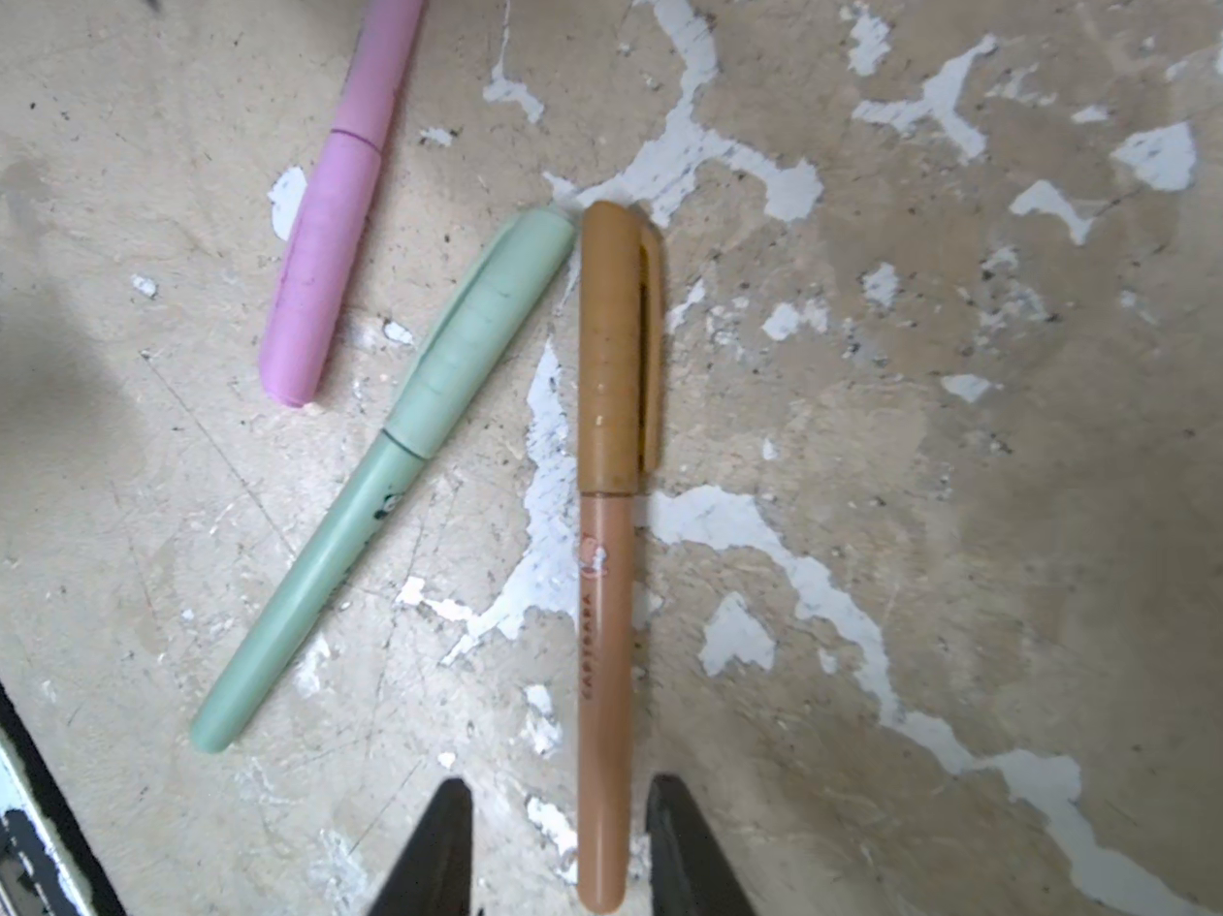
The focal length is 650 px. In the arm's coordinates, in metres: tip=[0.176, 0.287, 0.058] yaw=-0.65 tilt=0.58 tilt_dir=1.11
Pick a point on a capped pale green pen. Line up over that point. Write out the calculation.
Capped pale green pen: at (348, 524)
Spot straight below the gripper: (578, 735)
Gap right in the image ≈ -0.050 m
Gap up in the image ≈ 0.040 m
Image right, in the arm's axes = (cos(yaw), sin(yaw)) = (cos(-0.65), sin(-0.65)) = (0.796, -0.605)
Image up, in the arm's axes = (-sin(yaw), cos(yaw)) = (0.605, 0.796)
Move = gap right · image right + gap up · image up = -0.050 · (0.796, -0.605) + 0.040 · (0.605, 0.796) = (-0.016, 0.062) m
New position = tip + move = (0.176, 0.287) + (-0.016, 0.062) = (0.160, 0.349) m
Distance to move = √((-0.016)² + 0.062²) = 0.064 m
Lined up already (within 0.02 m)? 0.064 ≥ 0.02, so no
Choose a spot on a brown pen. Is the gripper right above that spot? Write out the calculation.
Brown pen: at (605, 592)
Spot straight below the gripper: (578, 735)
Gap right in the image ≈ 0.005 m
Gap up in the image ≈ 0.028 m
Image right, in the arm's axes = (cos(yaw), sin(yaw)) = (cos(-0.65), sin(-0.65)) = (0.796, -0.605)
Image up, in the arm's axes = (-sin(yaw), cos(yaw)) = (0.605, 0.796)
Move = gap right · image right + gap up · image up = 0.005 · (0.796, -0.605) + 0.028 · (0.605, 0.796) = (0.021, 0.019) m
New position = tip + move = (0.176, 0.287) + (0.021, 0.019) = (0.197, 0.306) m
Distance to move = √(0.021² + 0.019²) = 0.028 m
Lined up (within 0.02 m)? 0.028 ≥ 0.02, so no
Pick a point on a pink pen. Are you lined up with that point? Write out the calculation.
Pink pen: at (343, 180)
Spot straight below the gripper: (578, 735)
Gap right in the image ≈ -0.053 m
Gap up in the image ≈ 0.111 m
Image right, in the arm's axes = (cos(yaw), sin(yaw)) = (cos(-0.65), sin(-0.65)) = (0.796, -0.605)
Image up, in the arm's axes = (-sin(yaw), cos(yaw)) = (0.605, 0.796)
Move = gap right · image right + gap up · image up = -0.053 · (0.796, -0.605) + 0.111 · (0.605, 0.796) = (0.025, 0.120) m
New position = tip + move = (0.176, 0.287) + (0.025, 0.120) = (0.201, 0.407) m
Distance to move = √(0.025² + 0.120²) = 0.123 m
Lined up (within 0.02 m)? 0.123 ≥ 0.02, so no
